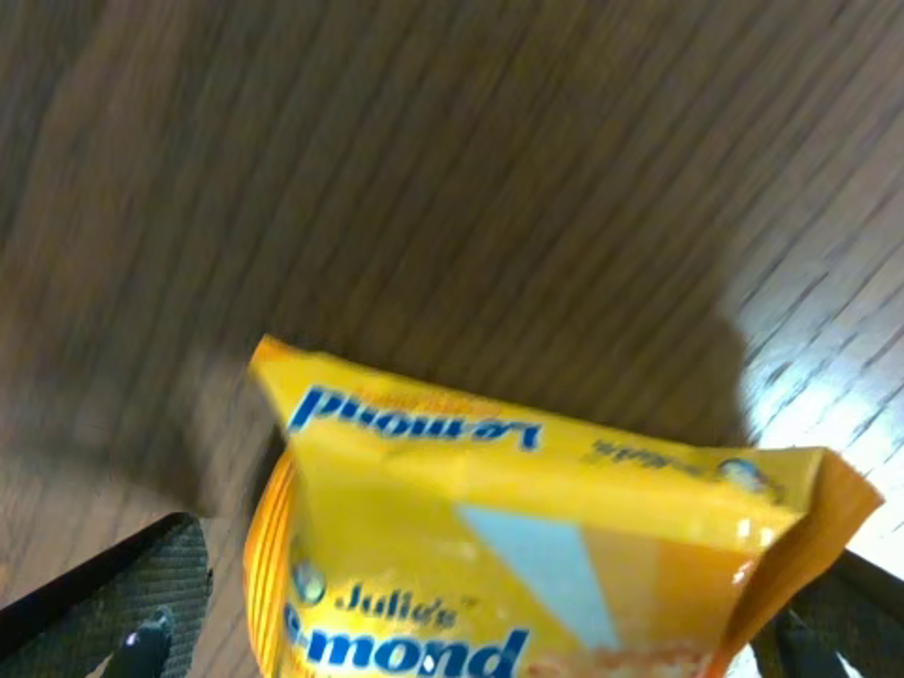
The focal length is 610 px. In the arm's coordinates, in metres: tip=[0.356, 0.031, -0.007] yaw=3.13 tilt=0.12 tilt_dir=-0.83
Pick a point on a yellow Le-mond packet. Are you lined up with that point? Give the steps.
Yellow Le-mond packet: pixel (496, 539)
Spot straight below the gripper: (462, 560)
Gap right in the picture ≈ 0.005 m
Gap up in the picture ≈ 0.020 m
Picture right, in the arm's axes = (cos(yaw), sin(yaw)) = (cos(3.13), sin(3.13)) = (-1.000, 0.012)
Picture up, in the arm's axes = (-sin(yaw), cos(yaw)) = (-0.012, -1.000)
Move = gap right * picture right + gap up * picture up = 0.005 * (-1.000, 0.012) + 0.020 * (-0.012, -1.000) = (-0.005, -0.020) m
New position = tip + move = (0.356, 0.031) + (-0.005, -0.020) = (0.351, 0.011) m
Distance to move = sqrt((-0.005)^2 + (-0.020)^2) = 0.021 m
Lined up (within 0.02 m)? 0.021 >= 0.02, so no
